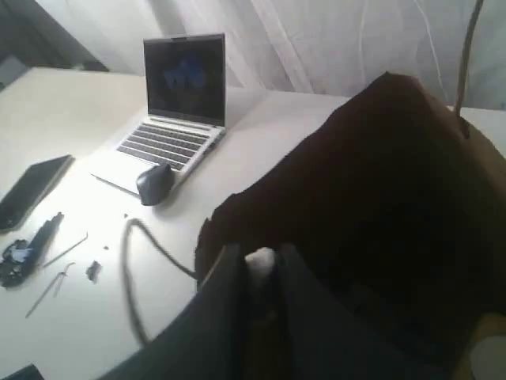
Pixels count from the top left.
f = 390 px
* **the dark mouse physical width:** 79 mm
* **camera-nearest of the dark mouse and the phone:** the dark mouse
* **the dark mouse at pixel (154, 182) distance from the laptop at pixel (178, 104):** 254 mm
